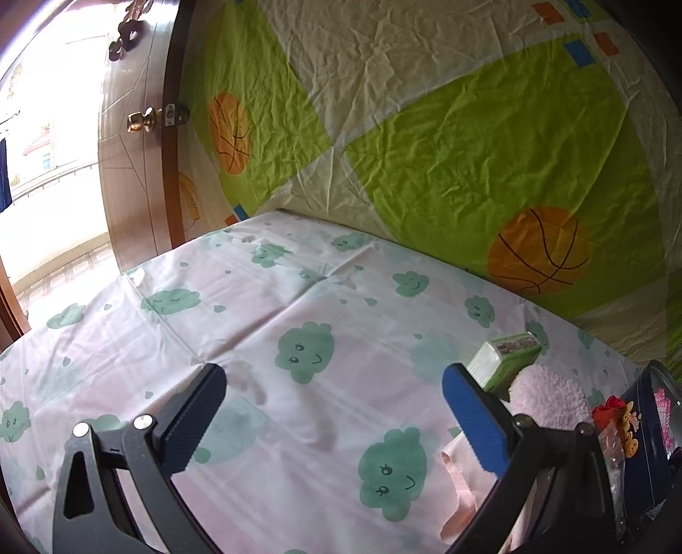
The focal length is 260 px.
Estimate the camera's range to the point at [333, 256]. Measure in cm. No need to be exact. Return JSON. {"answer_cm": 35}
In this picture, how far from the camera is the point at [531, 356], in cm? No need to be exact. Return JSON. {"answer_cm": 16}
Find the depth of the point at [239, 168]. Measure in cm. No need to be exact. Return JSON. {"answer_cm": 44}
Which one is more distant from the lens: the point at [398, 310] or the point at [136, 156]? Return JSON. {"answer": "point at [136, 156]"}
How far back from the lens is the point at [396, 163], in cm? No need to be exact. Return JSON. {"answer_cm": 31}
I need to know if the point at [166, 131] is closer than 90 centimetres to the camera. Return JSON. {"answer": true}
Let me check the distance from the point at [333, 256] to the point at [239, 168]. Measure in cm. No need to be exact. Return JSON. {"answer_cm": 28}
